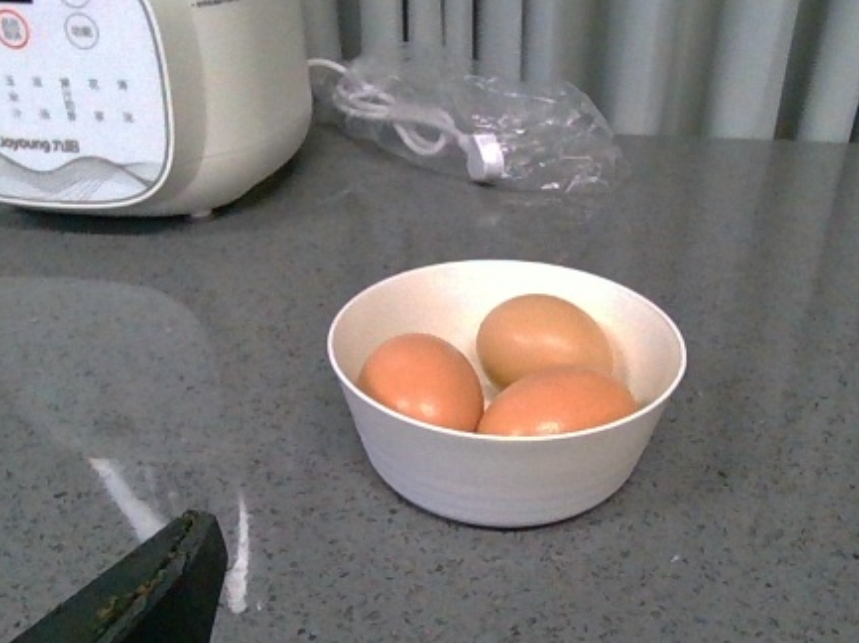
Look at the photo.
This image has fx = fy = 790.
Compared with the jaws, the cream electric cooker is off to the left.
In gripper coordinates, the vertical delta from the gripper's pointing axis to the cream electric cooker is 0.5 cm up.
